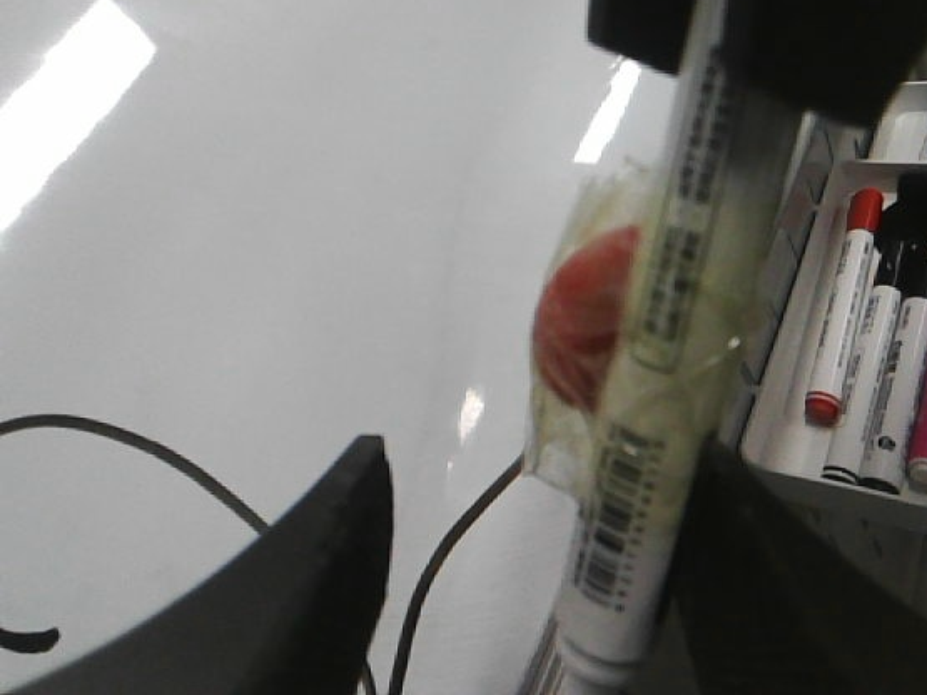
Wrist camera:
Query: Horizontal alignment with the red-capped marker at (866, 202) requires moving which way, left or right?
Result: right
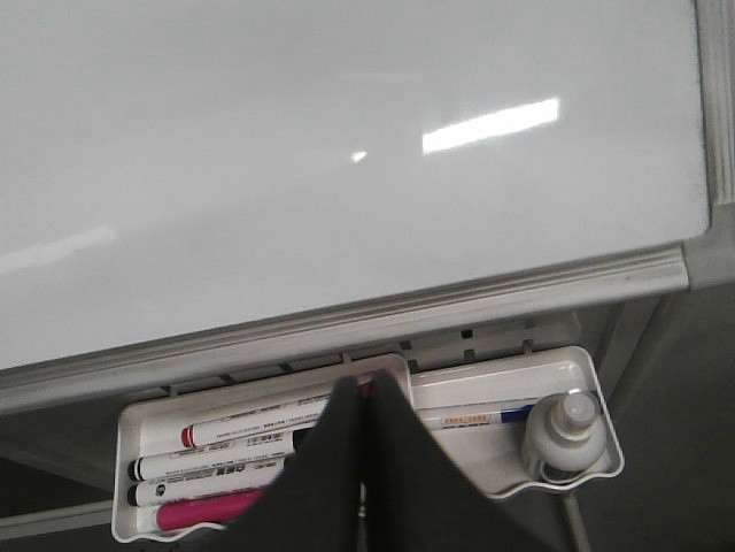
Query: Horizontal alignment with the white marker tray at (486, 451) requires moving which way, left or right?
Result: right
